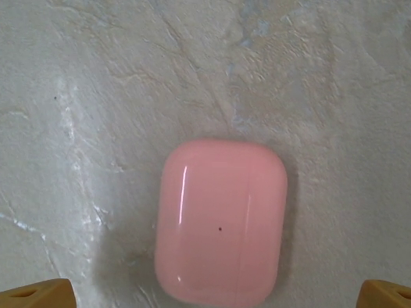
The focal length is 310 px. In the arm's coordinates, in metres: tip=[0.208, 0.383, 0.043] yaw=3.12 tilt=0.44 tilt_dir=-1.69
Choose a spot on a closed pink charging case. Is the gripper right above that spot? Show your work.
Closed pink charging case: pixel (221, 223)
Where the gripper would land: (213, 279)
Error right in the picture: about 0.003 m
Error up in the picture: about 0.020 m
Picture right, in the arm's axes = (cos(yaw), sin(yaw)) = (cos(3.12), sin(3.12)) = (-1.000, 0.022)
Picture up, in the arm's axes = (-sin(yaw), cos(yaw)) = (-0.022, -1.000)
Move = error right * picture right + error up * picture up = 0.003 * (-1.000, 0.022) + 0.020 * (-0.022, -1.000) = (-0.003, -0.020) m
New position = tip + move = (0.208, 0.383) + (-0.003, -0.020) = (0.205, 0.363) m
Length of the move = sqrt((-0.003)^2 + (-0.020)^2) = 0.02022 m
Lined up (within 0.02 m)? 0.02022 >= 0.02, so no
